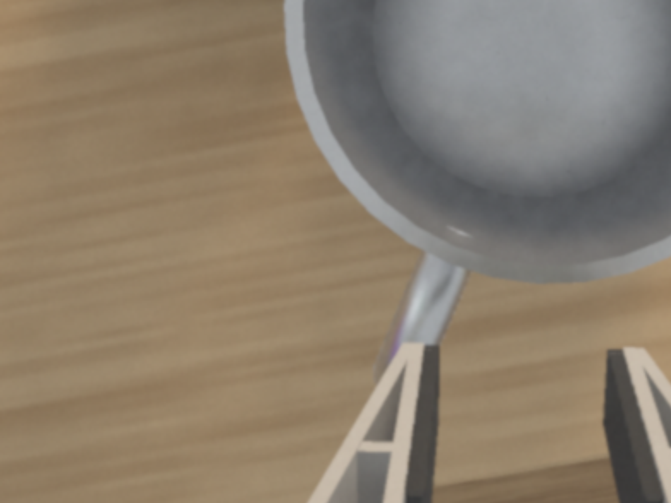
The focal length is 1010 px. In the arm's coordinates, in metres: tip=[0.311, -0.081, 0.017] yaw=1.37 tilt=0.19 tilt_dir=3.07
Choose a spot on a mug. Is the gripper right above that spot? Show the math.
Mug: at (550, 21)
Spot straight below the gripper: (516, 249)
Offset right in the image ≈ 0.007 m
Offset up in the image ≈ 0.057 m
Image right, in the arm's axes = (cos(yaw), sin(yaw)) = (cos(1.37), sin(1.37)) = (0.199, 0.980)
Image up, in the arm's axes = (-sin(yaw), cos(yaw)) = (-0.980, 0.199)
Move = offset right · image right + offset up · image up = 0.007 · (0.199, 0.980) + 0.057 · (-0.980, 0.199) = (-0.054, 0.018) m
New position = tip + move = (0.311, -0.081) + (-0.054, 0.018) = (0.257, -0.063) m
Length of the move = √((-0.054)² + 0.018²) = 0.057 m
Lined up (within 0.02 m)? 0.057 ≥ 0.02, so no
